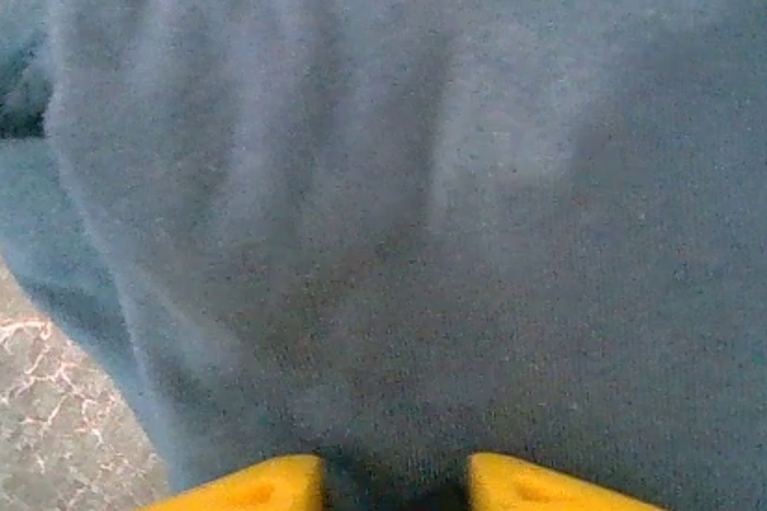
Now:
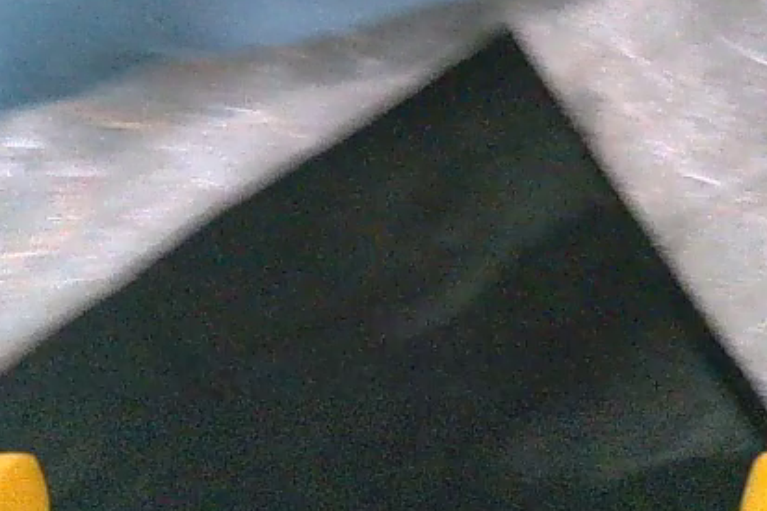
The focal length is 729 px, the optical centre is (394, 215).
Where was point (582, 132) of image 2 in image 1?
out of view
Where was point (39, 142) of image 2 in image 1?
out of view
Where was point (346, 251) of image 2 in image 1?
out of view
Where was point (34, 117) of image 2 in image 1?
out of view
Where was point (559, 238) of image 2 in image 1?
out of view
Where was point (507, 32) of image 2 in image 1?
out of view
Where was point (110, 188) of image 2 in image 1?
out of view
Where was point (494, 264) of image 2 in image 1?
out of view
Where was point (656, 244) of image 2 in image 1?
out of view
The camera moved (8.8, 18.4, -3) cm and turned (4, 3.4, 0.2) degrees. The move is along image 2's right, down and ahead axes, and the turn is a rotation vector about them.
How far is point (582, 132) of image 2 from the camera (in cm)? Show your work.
Match in image 1: out of view, so can't triangulate
Depth ~ 17.7 cm
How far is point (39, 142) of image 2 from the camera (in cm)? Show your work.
Match in image 1: out of view, so can't triangulate
Depth ~ 20.4 cm
